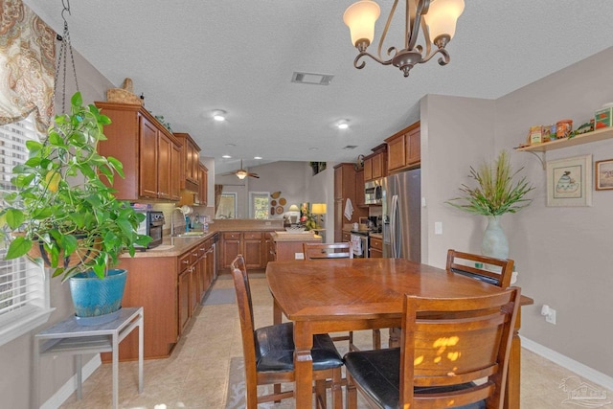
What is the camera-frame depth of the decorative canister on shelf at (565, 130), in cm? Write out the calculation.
Opposite edges: (564, 119), (564, 138)
True size parallel to the image plane ≈ 14.5 cm
Size in pixels = 138 - 119 = 19 px
Focal length ≈ 280 px
Distance = focal length × true size / size in pixels = 280 × 14.5 / 19 = 213.7 cm
